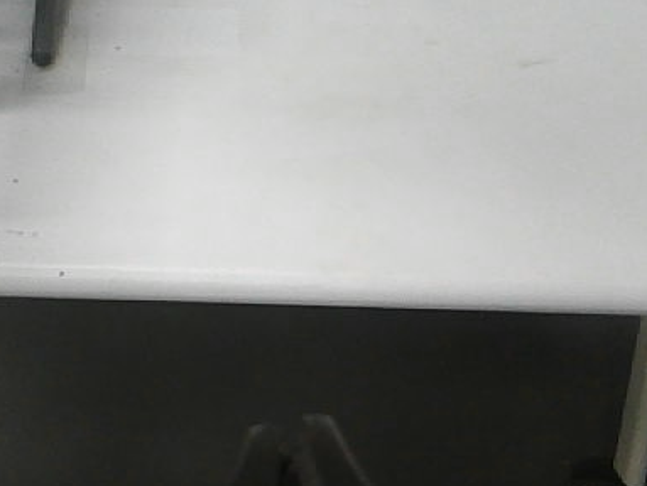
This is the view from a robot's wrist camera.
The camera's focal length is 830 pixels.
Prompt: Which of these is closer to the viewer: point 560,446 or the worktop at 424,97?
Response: The worktop at 424,97.

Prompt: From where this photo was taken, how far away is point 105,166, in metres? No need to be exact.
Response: ~0.39m.

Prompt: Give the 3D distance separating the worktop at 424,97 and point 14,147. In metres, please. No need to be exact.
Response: ~0.20m.

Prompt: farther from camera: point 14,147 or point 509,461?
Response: Point 509,461.

